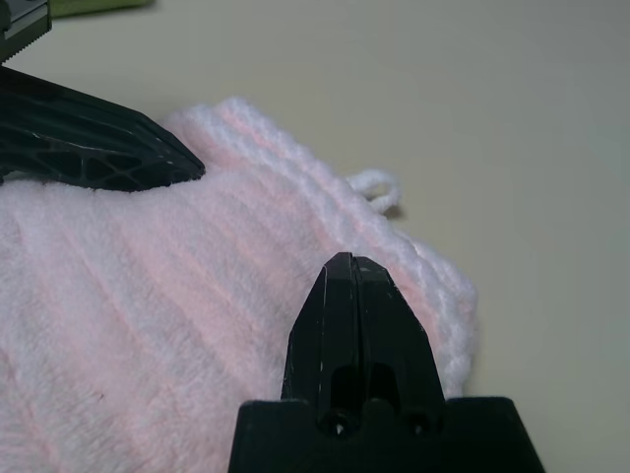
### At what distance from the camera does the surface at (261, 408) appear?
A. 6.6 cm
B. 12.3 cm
A. 6.6 cm

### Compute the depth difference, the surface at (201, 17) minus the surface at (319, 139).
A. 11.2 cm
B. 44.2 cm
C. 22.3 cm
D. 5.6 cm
A. 11.2 cm

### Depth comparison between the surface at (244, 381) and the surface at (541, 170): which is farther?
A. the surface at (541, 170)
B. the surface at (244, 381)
A. the surface at (541, 170)

